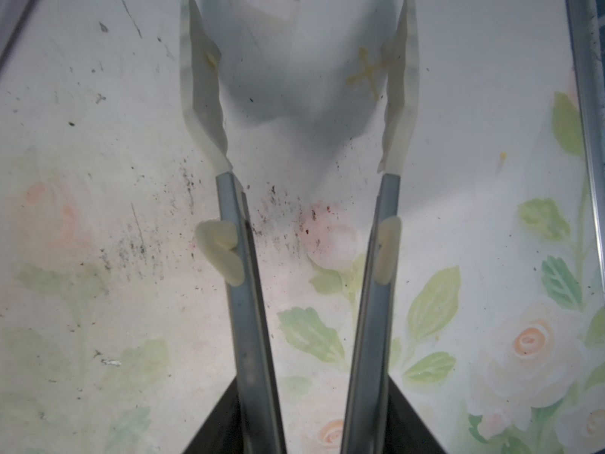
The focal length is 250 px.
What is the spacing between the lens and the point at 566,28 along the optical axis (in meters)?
0.148

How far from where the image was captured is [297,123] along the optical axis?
0.148m

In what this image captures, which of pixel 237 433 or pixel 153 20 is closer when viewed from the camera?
pixel 237 433

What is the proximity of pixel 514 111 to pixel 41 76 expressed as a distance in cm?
26.2

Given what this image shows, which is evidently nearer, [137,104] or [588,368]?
[137,104]

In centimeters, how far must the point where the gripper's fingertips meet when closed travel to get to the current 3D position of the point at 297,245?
7.9

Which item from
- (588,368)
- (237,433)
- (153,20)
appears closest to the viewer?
(237,433)

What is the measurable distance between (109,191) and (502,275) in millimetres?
251

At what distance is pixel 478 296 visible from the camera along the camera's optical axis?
0.557ft

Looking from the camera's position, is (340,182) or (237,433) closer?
(237,433)

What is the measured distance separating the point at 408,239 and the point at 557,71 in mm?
127

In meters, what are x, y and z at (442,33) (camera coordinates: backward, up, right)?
(-0.145, 0.101, 0.078)

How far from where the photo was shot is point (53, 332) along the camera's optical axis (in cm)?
15.9

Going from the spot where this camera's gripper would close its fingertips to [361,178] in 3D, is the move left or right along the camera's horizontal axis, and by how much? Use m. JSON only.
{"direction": "right", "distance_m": 0.035}

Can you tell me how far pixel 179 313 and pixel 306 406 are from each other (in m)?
0.105

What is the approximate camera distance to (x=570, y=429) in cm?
19.1

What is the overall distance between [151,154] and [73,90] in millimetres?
46

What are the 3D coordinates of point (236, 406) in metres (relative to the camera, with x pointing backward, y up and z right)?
(-0.074, -0.050, -0.019)

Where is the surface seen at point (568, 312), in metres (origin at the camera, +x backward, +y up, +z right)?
(-0.176, -0.057, 0.190)

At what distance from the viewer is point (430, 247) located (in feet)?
0.535

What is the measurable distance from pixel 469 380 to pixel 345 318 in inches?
4.14

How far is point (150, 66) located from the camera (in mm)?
140

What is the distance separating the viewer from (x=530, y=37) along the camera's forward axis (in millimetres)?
148

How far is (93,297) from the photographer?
157mm

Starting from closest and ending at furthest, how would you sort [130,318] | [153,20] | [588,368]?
[153,20]
[130,318]
[588,368]

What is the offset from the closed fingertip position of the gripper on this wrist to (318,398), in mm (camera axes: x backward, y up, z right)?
(-82, -58, 11)

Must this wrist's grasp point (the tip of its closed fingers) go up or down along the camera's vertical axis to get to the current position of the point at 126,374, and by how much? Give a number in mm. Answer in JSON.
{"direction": "down", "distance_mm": 35}
